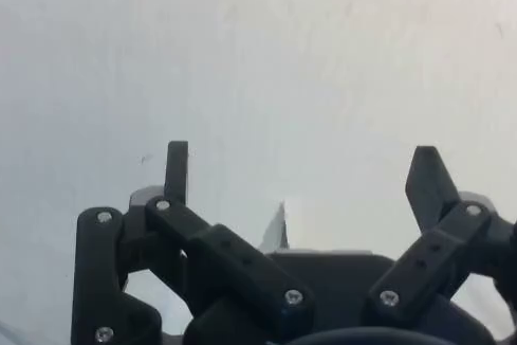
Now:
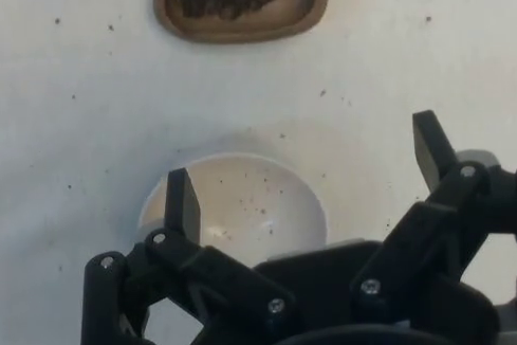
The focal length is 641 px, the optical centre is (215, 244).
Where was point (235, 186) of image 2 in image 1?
out of view
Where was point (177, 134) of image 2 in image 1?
out of view
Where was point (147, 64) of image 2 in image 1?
out of view
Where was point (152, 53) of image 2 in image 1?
out of view
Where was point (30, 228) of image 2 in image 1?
out of view
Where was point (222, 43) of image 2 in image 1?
out of view
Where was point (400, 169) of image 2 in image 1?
out of view
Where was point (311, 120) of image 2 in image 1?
out of view
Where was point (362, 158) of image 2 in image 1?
out of view
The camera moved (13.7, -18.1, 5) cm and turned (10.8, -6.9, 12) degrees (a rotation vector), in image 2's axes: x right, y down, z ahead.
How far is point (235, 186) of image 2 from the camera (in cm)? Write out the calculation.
In image 1: out of view, so can't triangulate
Depth ≈ 43.4 cm
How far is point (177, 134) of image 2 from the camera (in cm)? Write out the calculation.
In image 1: out of view, so can't triangulate
Depth ≈ 41.8 cm
